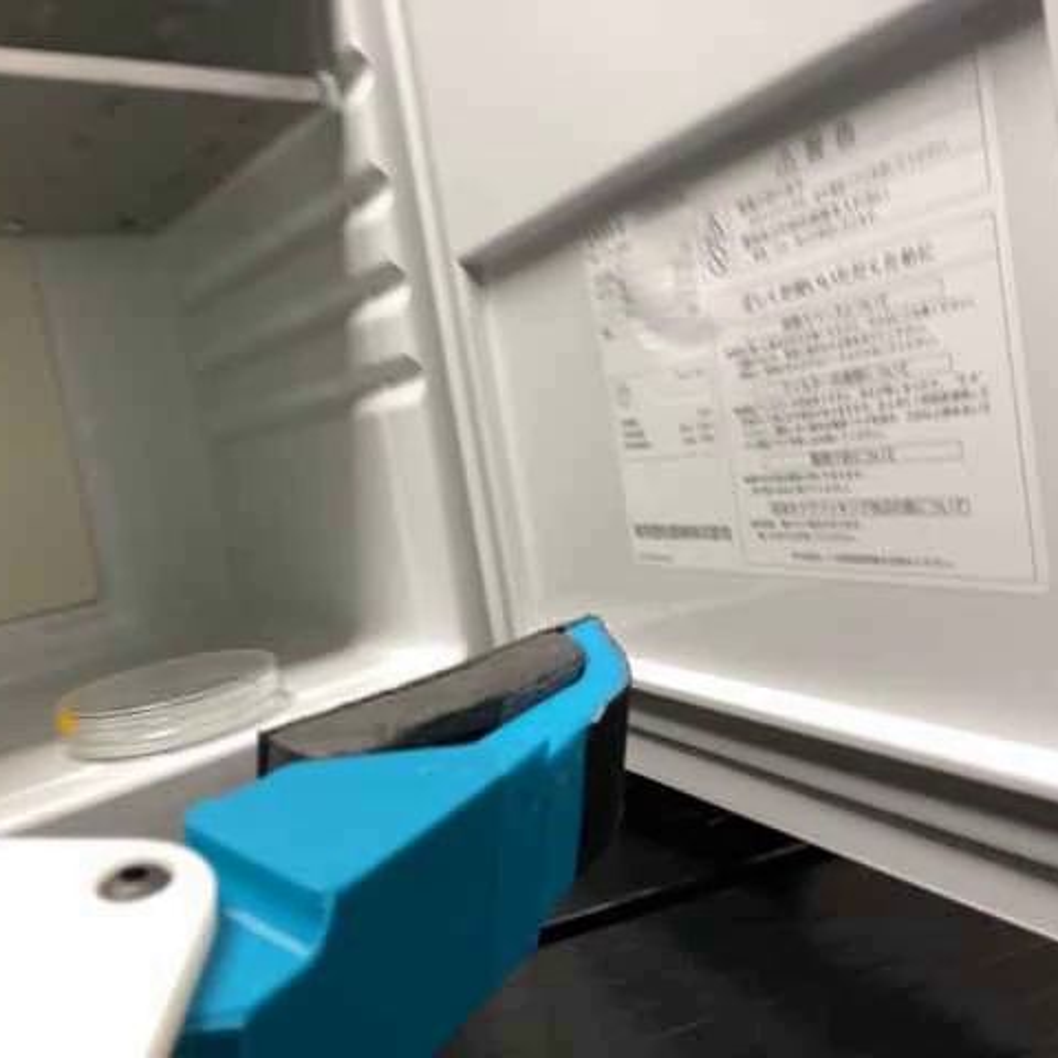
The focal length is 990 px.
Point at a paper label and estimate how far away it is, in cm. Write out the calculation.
Position in the image: (807, 314)
Endpoints: (780, 143), (848, 575)
Size in pixels = √((848 − 780)² + (575 − 143)²) = 437 px
Actual size ≈ 12.5 cm
Depth = focal length × actual size ÷ size in pixels = 990 × 12.5 ÷ 437 = 28.3 cm
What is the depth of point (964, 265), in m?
0.240
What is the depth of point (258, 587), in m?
0.702
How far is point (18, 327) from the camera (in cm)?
65.5
